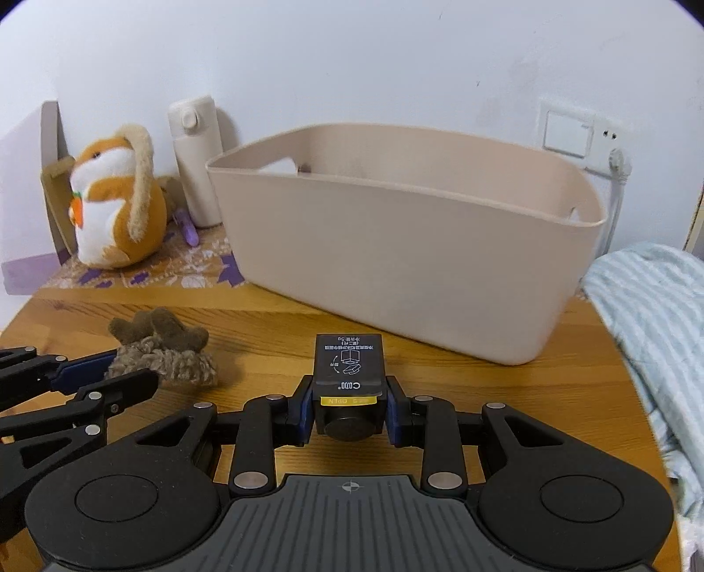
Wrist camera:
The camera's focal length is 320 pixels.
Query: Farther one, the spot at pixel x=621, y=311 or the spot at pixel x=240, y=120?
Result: the spot at pixel x=240, y=120
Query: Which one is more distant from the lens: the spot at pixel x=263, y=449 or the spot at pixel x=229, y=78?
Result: the spot at pixel x=229, y=78
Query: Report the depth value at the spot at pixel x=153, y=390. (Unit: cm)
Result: 15.7 centimeters
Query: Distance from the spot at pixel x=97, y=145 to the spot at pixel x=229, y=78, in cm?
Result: 19.2 centimeters
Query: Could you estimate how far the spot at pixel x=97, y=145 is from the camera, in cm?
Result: 27.8 centimeters
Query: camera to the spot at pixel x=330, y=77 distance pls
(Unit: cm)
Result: 33.3 centimeters
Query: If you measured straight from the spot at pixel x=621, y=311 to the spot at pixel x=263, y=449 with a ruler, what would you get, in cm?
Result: 34.7 centimeters
